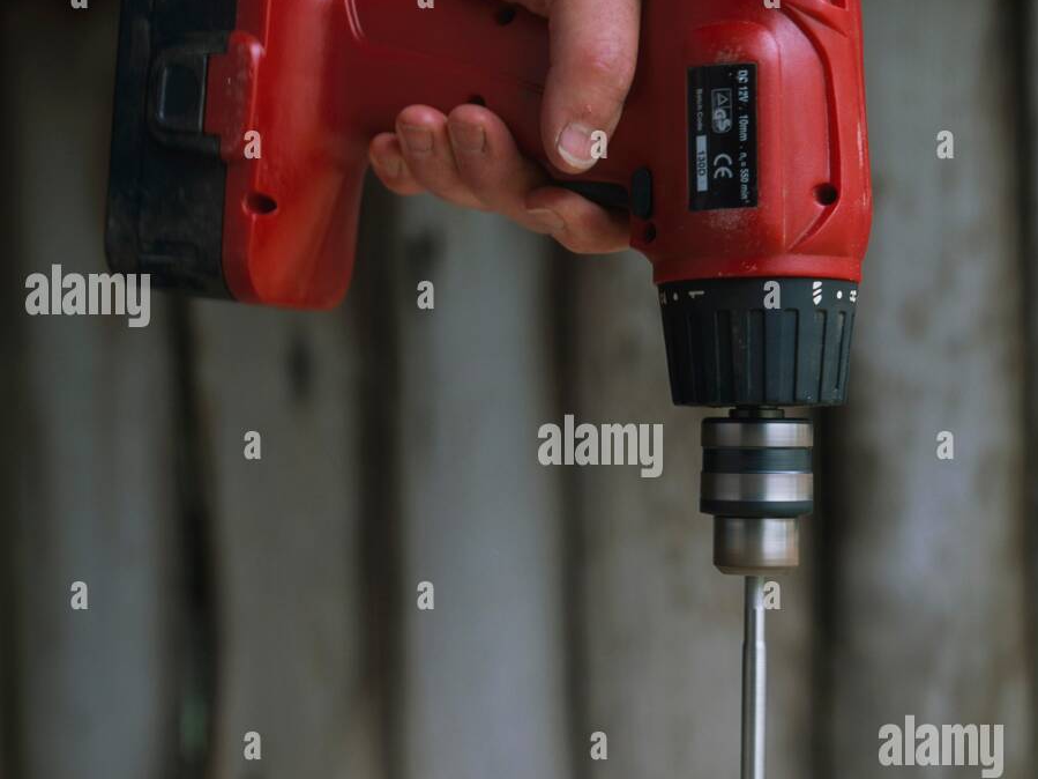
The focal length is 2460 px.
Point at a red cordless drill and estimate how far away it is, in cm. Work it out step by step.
Location: (678, 149)
Edges: (124, 44), (863, 221)
Apparent span = √((863 - 124)² + (221 - 44)²) = 760 px
True span ≈ 22.6 cm
Depth = focal length · true span / apparent span = 2460 · 22.6 / 760 = 73.2 cm
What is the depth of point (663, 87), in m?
0.736
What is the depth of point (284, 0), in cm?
78.5
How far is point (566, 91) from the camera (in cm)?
73.8
